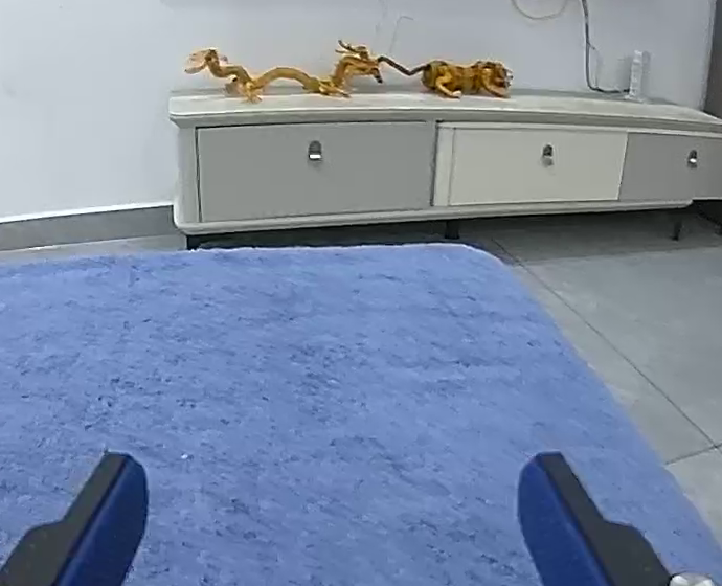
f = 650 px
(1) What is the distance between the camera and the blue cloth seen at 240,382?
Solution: 1.2 ft
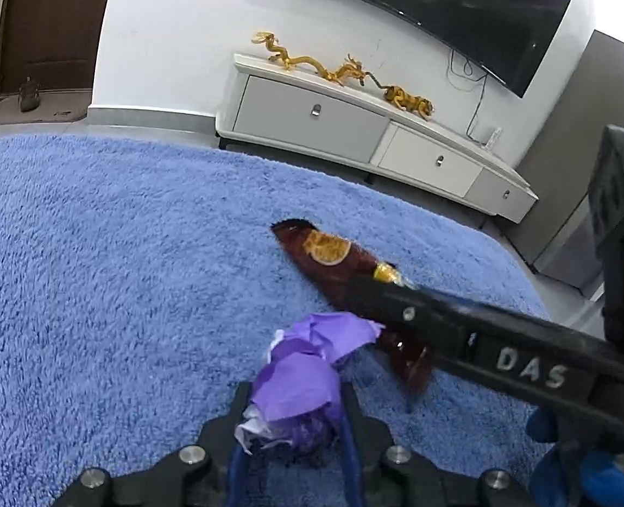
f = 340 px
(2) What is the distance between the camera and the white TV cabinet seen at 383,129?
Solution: 4.3 ft
